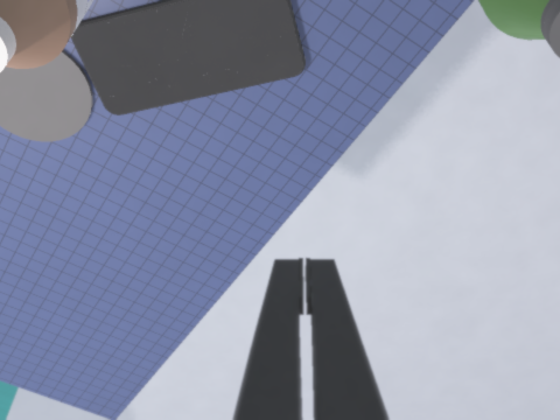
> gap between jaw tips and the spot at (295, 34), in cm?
Around 32.0 cm.
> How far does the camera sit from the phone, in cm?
Around 47.3 cm.
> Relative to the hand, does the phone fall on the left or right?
Left.
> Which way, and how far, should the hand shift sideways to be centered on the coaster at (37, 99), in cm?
19.4 cm to the left.
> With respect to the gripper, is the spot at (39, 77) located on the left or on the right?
Left.
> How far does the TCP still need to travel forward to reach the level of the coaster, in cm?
Around 31.7 cm.
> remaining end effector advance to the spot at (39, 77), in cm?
Around 31.7 cm.
